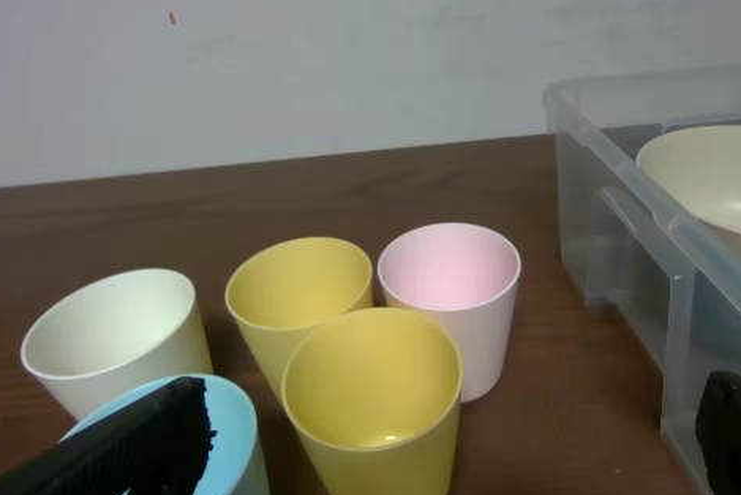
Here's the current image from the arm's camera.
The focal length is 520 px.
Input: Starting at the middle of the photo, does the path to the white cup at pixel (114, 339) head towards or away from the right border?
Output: away from
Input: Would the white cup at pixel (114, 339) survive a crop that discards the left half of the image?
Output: no
